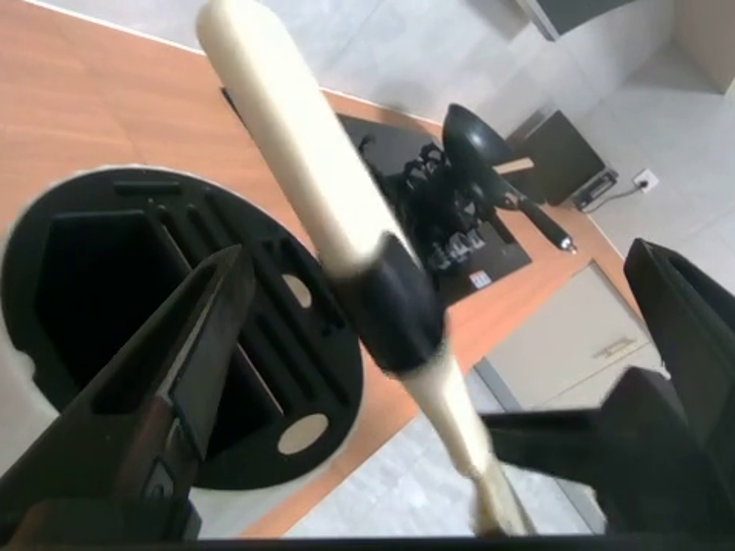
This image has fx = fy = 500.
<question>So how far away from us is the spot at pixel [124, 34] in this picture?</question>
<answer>59.8 cm.</answer>
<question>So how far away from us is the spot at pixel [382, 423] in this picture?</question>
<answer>50.8 cm.</answer>
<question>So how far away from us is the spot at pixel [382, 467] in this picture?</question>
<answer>159.8 cm.</answer>
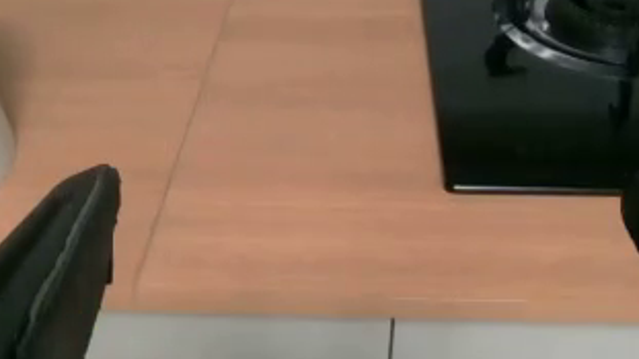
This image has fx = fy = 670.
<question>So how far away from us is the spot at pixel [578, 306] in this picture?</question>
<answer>38.3 cm.</answer>
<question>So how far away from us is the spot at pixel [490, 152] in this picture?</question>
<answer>45.8 cm.</answer>
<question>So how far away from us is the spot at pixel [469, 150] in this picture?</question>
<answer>46.0 cm.</answer>
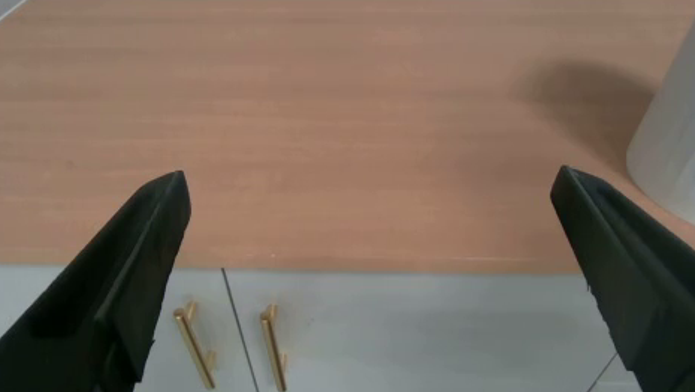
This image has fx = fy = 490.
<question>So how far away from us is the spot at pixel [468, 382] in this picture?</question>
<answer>57.6 cm.</answer>
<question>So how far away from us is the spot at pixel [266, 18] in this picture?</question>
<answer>75.6 cm.</answer>
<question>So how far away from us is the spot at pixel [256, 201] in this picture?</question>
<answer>45.5 cm.</answer>
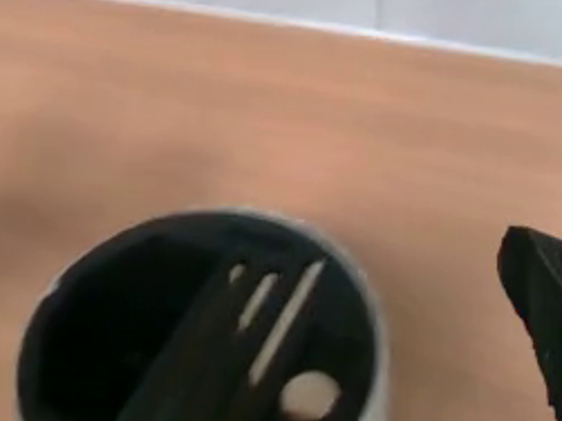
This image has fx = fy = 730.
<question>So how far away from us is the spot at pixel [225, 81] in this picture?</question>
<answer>75.9 cm.</answer>
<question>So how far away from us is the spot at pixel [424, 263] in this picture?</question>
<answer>55.6 cm.</answer>
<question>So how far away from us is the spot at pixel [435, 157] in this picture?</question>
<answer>63.7 cm.</answer>
